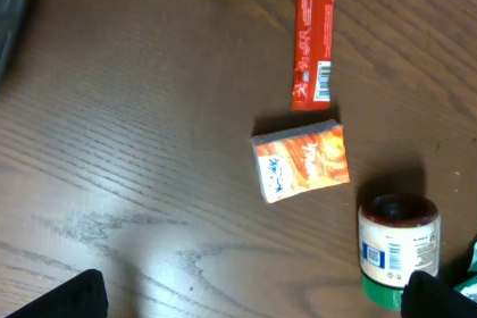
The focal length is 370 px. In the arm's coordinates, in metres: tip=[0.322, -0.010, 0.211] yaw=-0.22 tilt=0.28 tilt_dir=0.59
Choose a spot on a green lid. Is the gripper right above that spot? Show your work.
Green lid: pixel (383, 295)
Going straight down, the gripper lands at: (198, 135)
Error right in the image ≈ 0.153 m
Error up in the image ≈ -0.137 m
Image right, in the arm's axes = (cos(yaw), sin(yaw)) = (cos(-0.22), sin(-0.22)) = (0.976, -0.218)
Image up, in the arm's axes = (-sin(yaw), cos(yaw)) = (0.218, 0.976)
Move = error right * image right + error up * image up = 0.153 * (0.976, -0.218) + (-0.137) * (0.218, 0.976) = (0.119, -0.167) m
Target = tip + move = (0.322, -0.010) + (0.119, -0.167) = (0.441, -0.177) m
Distance to move = sqrt(0.119^2 + (-0.167)^2) = 0.205 m
Lined up (within 0.02 m)? 0.205 >= 0.02, so no
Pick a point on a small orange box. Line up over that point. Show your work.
Small orange box: pixel (300, 155)
Going straight down, the gripper lands at: (198, 135)
Error right in the image ≈ 0.077 m
Error up in the image ≈ -0.011 m
Image right, in the arm's axes = (cos(yaw), sin(yaw)) = (cos(-0.22), sin(-0.22)) = (0.976, -0.218)
Image up, in the arm's axes = (-sin(yaw), cos(yaw)) = (0.218, 0.976)
Move = error right * image right + error up * image up = 0.077 * (0.976, -0.218) + (-0.011) * (0.218, 0.976) = (0.073, -0.028) m
Target = tip + move = (0.322, -0.010) + (0.073, -0.028) = (0.395, -0.038) m
Distance to move = sqrt(0.073^2 + (-0.028)^2) = 0.078 m
Lined up already (within 0.02 m)? 0.078 >= 0.02, so no
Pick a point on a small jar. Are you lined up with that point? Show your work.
Small jar: pixel (399, 218)
Going straight down, the gripper lands at: (198, 135)
Error right in the image ≈ 0.158 m
Error up in the image ≈ -0.064 m
Image right, in the arm's axes = (cos(yaw), sin(yaw)) = (cos(-0.22), sin(-0.22)) = (0.976, -0.218)
Image up, in the arm's axes = (-sin(yaw), cos(yaw)) = (0.218, 0.976)
Move = error right * image right + error up * image up = 0.158 * (0.976, -0.218) + (-0.064) * (0.218, 0.976) = (0.140, -0.097) m
Target = tip + move = (0.322, -0.010) + (0.140, -0.097) = (0.462, -0.107) m
Distance to move = sqrt(0.140^2 + (-0.097)^2) = 0.170 m
Lined up (within 0.02 m)? 0.170 >= 0.02, so no
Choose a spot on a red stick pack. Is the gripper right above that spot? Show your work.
Red stick pack: pixel (306, 97)
Going straight down, the gripper lands at: (198, 135)
Error right in the image ≈ 0.087 m
Error up in the image ≈ 0.032 m
Image right, in the arm's axes = (cos(yaw), sin(yaw)) = (cos(-0.22), sin(-0.22)) = (0.976, -0.218)
Image up, in the arm's axes = (-sin(yaw), cos(yaw)) = (0.218, 0.976)
Move = error right * image right + error up * image up = 0.087 * (0.976, -0.218) + 0.032 * (0.218, 0.976) = (0.092, 0.012) m
Target = tip + move = (0.322, -0.010) + (0.092, 0.012) = (0.414, 0.002) m
Distance to move = sqrt(0.092^2 + 0.012^2) = 0.093 m
Lined up (within 0.02 m)? 0.093 >= 0.02, so no
